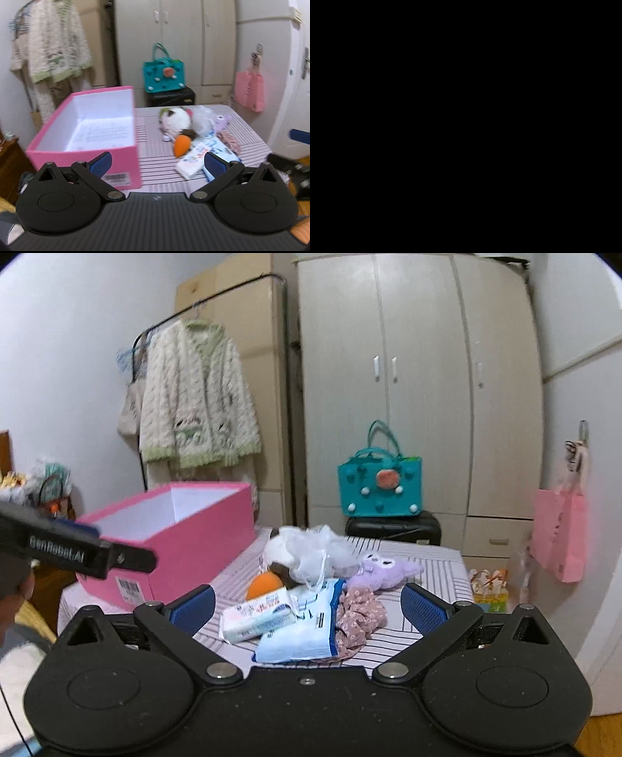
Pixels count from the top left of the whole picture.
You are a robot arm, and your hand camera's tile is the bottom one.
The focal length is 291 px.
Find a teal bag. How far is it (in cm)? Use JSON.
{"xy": [378, 487], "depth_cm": 96.5}
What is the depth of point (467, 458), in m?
0.99
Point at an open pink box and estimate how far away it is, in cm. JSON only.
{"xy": [194, 532], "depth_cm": 35.4}
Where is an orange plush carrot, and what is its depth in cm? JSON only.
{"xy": [264, 584], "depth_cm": 32.8}
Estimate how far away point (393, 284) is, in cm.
83.5
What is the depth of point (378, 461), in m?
0.97
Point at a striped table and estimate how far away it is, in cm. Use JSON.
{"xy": [393, 636], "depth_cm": 27.4}
